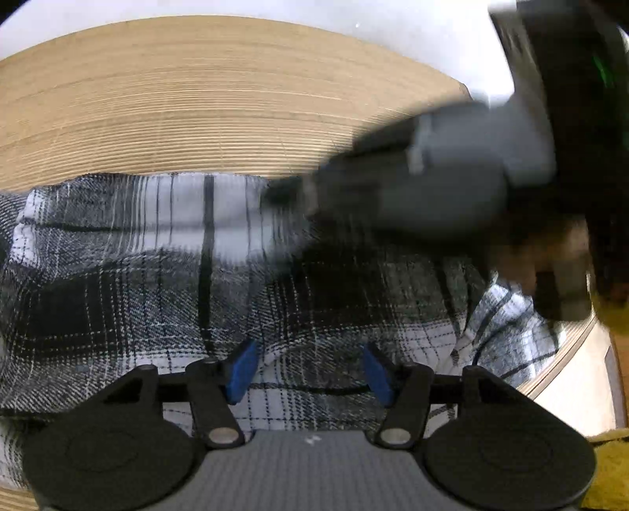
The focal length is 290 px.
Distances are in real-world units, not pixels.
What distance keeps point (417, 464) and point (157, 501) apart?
2.11 inches

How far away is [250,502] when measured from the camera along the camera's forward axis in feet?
0.14

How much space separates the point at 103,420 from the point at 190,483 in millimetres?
33

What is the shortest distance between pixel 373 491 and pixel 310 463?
0.58 inches

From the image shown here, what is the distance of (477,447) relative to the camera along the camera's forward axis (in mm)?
52

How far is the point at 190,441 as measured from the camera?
57mm

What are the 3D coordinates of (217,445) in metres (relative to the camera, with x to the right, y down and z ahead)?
(-0.022, 0.039, 0.057)

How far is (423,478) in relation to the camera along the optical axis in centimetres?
4.7

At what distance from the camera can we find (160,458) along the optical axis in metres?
0.05

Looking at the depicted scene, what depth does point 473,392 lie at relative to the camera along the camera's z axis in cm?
7.6

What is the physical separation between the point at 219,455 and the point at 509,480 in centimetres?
6.2

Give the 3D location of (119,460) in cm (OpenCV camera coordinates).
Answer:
(-4.3, 4.0, 4.4)

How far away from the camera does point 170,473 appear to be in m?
0.04

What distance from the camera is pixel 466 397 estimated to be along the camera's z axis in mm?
74

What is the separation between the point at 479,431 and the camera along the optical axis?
0.186 ft

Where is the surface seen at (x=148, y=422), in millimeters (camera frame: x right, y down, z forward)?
(-42, 37, 59)

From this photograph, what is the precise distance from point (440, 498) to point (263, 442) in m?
0.04
